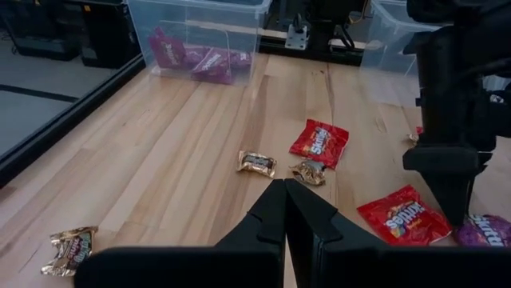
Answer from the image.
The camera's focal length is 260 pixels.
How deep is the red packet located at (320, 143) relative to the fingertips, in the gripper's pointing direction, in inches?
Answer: Approx. 10.2 inches.
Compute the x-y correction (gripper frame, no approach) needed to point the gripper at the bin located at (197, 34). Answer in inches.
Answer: The in-plane displacement from the gripper axis to the bin located at (197, 34) amounts to 4.6 inches to the left and 3.3 inches up.
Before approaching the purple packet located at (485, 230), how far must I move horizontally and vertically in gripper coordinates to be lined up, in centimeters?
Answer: To center the purple packet located at (485, 230) on the tool axis, the gripper moves 23.8 centimeters to the right and 12.7 centimeters down.
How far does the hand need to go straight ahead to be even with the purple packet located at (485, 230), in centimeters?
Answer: The purple packet located at (485, 230) is 13.5 centimeters ahead.
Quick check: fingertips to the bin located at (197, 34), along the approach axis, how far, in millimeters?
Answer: 397 millimeters or so.
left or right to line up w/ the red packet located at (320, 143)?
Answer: Right for the red packet located at (320, 143).
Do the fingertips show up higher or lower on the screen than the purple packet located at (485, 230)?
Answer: The fingertips are higher in the photo.
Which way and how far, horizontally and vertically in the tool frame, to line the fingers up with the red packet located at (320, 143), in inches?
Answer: The in-plane displacement from the gripper axis to the red packet located at (320, 143) amounts to 3.2 inches to the right and 2.8 inches down.
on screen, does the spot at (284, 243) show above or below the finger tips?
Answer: The spot at (284, 243) appears below the finger tips in the shot.
